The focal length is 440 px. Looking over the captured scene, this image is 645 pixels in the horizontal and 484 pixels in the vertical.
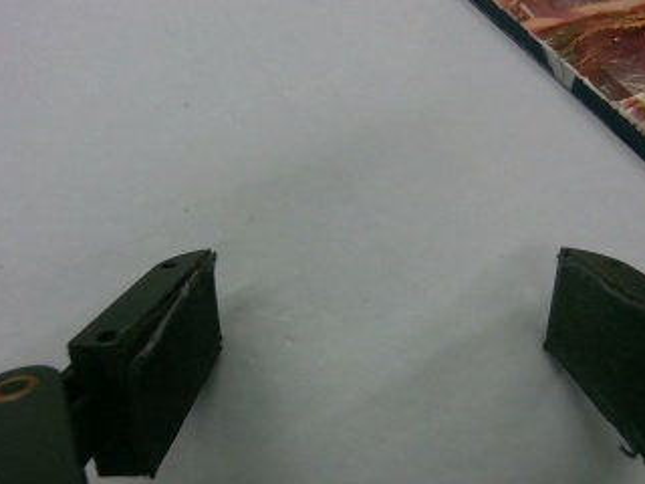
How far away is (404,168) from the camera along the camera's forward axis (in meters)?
0.125

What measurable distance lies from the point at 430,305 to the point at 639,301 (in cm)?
4.8

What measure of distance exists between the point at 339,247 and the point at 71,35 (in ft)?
0.417

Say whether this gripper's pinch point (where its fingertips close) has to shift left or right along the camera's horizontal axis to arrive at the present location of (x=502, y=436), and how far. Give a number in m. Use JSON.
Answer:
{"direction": "right", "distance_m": 0.022}

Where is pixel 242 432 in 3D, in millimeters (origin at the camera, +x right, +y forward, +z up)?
(-17, 95, -41)

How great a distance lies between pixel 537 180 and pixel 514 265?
0.093ft

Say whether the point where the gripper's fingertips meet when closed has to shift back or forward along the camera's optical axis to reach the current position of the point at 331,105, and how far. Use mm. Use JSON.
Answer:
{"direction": "forward", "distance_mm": 25}

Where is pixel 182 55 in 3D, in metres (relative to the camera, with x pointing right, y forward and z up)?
(-0.047, 0.152, 0.063)

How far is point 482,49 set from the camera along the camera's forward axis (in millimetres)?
146

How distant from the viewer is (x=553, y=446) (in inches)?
3.51

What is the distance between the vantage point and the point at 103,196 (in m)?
0.126

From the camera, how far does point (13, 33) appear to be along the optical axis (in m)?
0.161

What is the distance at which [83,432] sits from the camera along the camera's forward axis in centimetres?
5.9

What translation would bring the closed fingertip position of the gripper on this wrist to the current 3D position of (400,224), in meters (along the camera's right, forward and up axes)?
(0.004, 0.003, 0.012)

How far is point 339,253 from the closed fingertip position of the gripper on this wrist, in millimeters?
13

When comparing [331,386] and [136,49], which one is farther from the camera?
[136,49]

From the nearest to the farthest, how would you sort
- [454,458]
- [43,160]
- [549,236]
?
[454,458] < [549,236] < [43,160]

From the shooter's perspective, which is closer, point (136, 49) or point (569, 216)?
point (569, 216)

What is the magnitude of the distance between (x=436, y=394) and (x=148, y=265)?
0.255 feet

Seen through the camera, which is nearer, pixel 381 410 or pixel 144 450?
pixel 144 450

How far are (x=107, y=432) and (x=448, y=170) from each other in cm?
10.1

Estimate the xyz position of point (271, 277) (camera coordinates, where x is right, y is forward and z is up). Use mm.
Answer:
(-13, 111, -9)

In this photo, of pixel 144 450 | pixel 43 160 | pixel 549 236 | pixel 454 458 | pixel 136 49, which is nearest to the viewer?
pixel 144 450

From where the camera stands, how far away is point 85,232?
0.396ft

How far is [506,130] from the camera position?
12.9 centimetres

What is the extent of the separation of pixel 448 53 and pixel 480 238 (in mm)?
71

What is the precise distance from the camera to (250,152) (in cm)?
13.0
